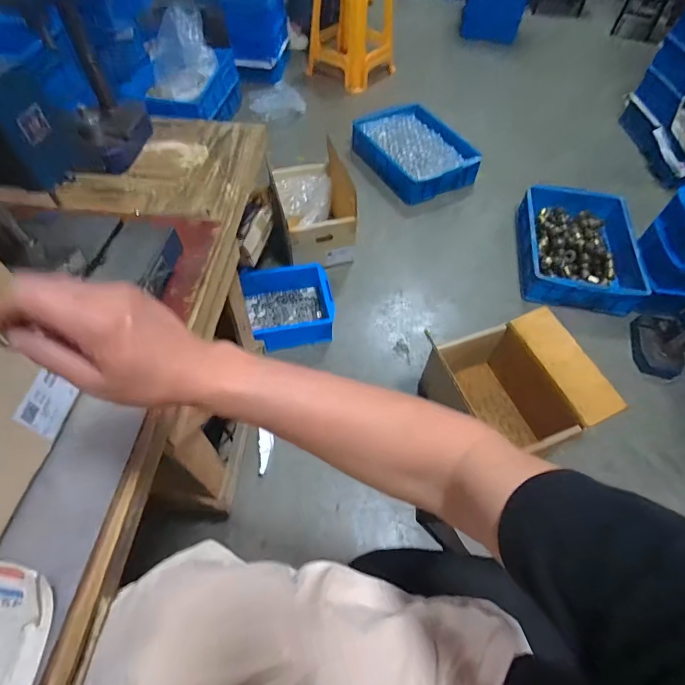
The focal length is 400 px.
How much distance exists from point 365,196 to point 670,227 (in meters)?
0.975

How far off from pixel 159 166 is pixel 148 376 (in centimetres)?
65.9

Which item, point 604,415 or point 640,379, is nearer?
point 604,415

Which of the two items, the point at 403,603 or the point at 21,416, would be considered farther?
the point at 403,603

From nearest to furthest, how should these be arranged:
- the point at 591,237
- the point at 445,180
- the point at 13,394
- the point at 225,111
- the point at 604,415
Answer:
the point at 13,394
the point at 604,415
the point at 591,237
the point at 445,180
the point at 225,111

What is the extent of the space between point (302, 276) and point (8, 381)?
1015 millimetres

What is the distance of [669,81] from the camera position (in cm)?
175.8

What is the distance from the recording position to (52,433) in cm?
44.8

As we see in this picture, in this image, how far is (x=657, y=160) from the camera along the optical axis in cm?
181.4

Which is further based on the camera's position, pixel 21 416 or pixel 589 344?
pixel 589 344

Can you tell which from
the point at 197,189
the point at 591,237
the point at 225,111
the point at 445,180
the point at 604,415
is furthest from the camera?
the point at 225,111

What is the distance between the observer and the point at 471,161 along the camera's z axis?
1.622 m

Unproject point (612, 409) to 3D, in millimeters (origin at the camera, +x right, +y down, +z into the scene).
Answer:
(627, 155, 935)

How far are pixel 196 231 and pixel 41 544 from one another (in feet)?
1.504

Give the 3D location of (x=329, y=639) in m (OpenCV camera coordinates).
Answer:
(-0.012, 0.265, 0.359)

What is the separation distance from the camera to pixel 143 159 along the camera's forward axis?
0.794m

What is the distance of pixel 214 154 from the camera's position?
801mm

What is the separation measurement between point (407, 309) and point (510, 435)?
0.505 metres

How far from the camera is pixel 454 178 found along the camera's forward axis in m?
1.581

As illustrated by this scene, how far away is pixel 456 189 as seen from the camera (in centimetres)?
164.8

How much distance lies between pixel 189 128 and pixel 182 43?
109.4cm

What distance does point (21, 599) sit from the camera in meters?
0.363

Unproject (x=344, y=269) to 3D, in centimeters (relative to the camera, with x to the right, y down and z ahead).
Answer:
(0.6, -26.4, 146.4)
